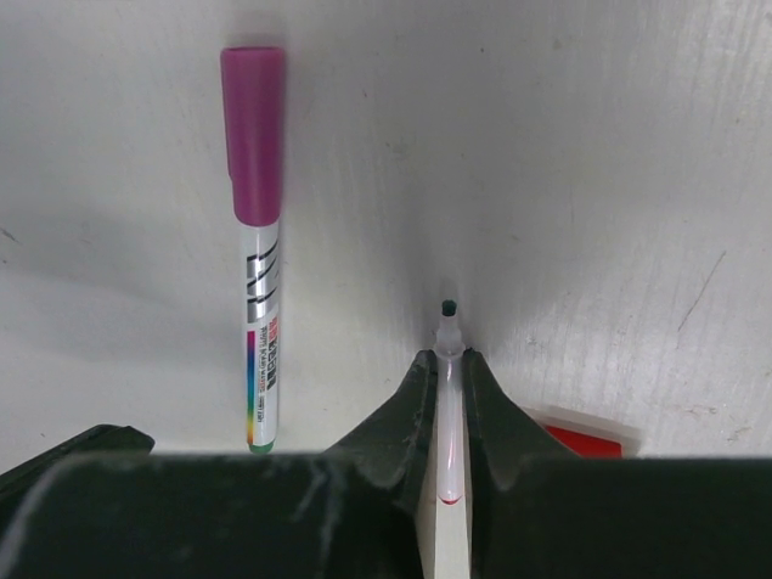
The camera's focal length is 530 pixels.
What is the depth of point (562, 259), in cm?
12.6
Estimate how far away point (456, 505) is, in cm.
19.5
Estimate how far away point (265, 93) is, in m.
0.107
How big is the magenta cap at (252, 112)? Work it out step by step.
Real size ~ 4.0 cm
Endpoints: (252, 48), (252, 225)
Size in pixels = 225 - 48 = 177 px
